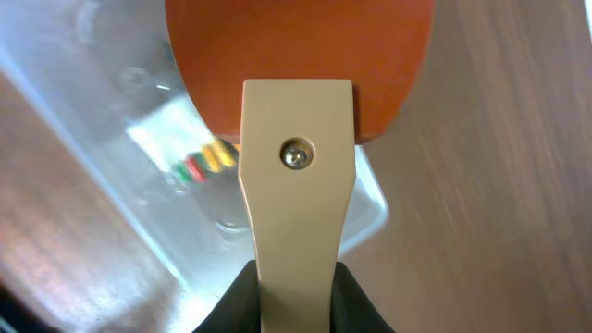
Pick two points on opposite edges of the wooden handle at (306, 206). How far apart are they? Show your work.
True span ≈ 2.6 cm
Edges: (247, 206), (347, 206)
Apparent span = 347 - 247 = 100 px
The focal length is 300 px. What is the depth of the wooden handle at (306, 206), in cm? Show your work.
Depth = focal length * true span / apparent span = 300 * 2.6 / 100 = 7.8 cm
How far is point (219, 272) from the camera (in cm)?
36.4
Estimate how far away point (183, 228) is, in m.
0.34
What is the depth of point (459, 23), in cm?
33.4
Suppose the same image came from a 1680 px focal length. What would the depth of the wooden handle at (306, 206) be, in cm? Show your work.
Depth = focal length * true span / apparent span = 1680 * 2.6 / 100 = 43.7 cm
